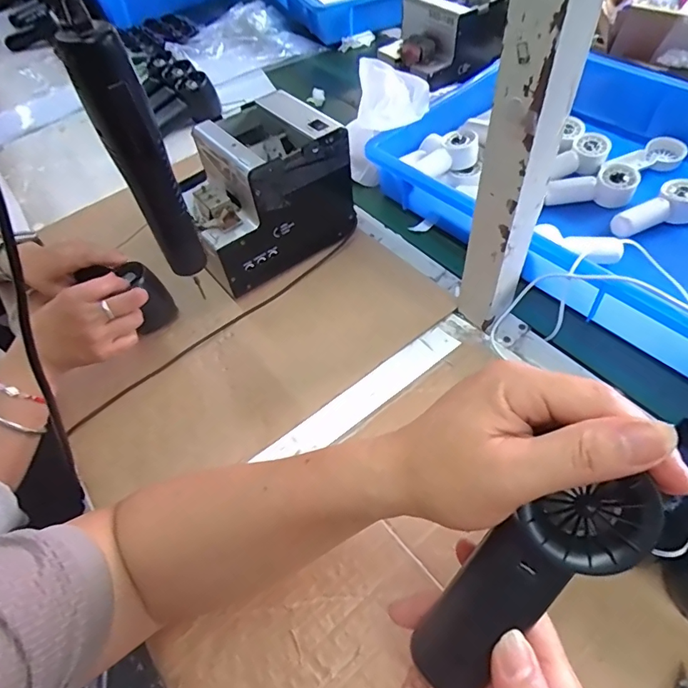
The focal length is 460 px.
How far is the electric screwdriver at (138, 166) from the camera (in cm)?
35.1
